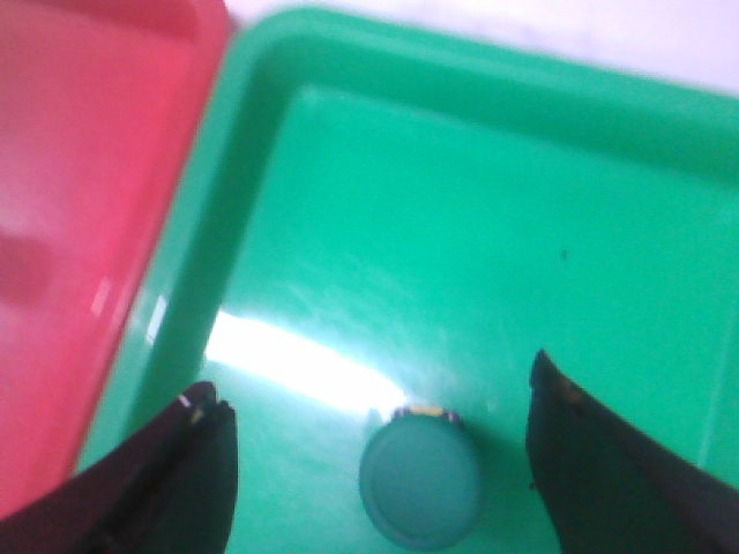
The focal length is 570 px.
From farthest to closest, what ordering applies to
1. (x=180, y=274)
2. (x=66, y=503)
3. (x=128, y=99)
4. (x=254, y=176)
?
(x=128, y=99) > (x=254, y=176) > (x=180, y=274) > (x=66, y=503)

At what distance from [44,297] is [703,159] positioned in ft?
0.987

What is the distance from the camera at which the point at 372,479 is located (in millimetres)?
169

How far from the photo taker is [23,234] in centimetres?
28.1

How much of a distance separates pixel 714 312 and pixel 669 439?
56mm

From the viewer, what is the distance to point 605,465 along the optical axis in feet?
0.270

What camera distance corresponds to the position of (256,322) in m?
0.257

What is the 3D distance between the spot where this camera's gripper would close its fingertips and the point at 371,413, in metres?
0.131

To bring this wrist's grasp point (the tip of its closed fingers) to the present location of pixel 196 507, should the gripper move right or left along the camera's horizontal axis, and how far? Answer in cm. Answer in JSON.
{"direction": "left", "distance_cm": 3.2}

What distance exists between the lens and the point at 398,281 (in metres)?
0.254

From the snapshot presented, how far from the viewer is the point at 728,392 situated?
8.95 inches

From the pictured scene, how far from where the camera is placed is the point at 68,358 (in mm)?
262

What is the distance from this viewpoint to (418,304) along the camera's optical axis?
9.90 inches

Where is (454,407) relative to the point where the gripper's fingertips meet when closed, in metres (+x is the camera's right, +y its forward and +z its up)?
(0.034, 0.124, -0.029)

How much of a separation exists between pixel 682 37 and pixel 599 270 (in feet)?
0.387

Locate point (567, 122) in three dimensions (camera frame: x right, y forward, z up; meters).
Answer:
(0.087, 0.246, 0.060)

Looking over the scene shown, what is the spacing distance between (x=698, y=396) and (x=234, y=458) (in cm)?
19.6

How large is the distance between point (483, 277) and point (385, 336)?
0.166 feet

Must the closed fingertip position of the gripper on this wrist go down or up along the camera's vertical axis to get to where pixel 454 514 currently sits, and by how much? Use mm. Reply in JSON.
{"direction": "down", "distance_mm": 40}

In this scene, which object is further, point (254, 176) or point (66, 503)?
point (254, 176)

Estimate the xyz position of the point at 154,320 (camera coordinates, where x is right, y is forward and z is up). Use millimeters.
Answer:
(-85, 229, -23)

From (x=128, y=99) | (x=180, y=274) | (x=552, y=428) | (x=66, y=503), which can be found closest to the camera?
(x=66, y=503)

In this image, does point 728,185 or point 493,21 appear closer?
point 728,185

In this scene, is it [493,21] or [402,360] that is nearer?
[402,360]

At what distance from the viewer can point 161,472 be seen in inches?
3.30

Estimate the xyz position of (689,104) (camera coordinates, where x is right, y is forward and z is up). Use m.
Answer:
(0.127, 0.224, 0.062)
